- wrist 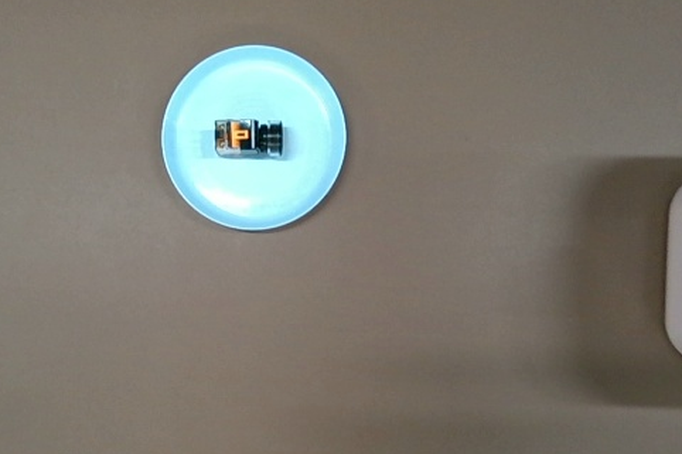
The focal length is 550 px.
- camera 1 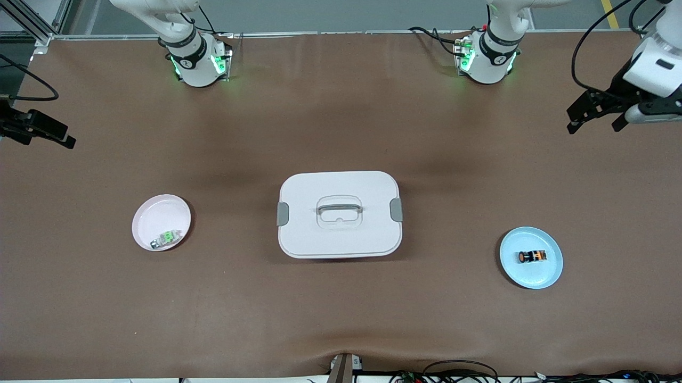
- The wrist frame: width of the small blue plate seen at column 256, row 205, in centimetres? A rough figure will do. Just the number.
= 19
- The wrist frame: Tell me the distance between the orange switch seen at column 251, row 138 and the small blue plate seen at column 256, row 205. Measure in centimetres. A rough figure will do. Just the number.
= 7
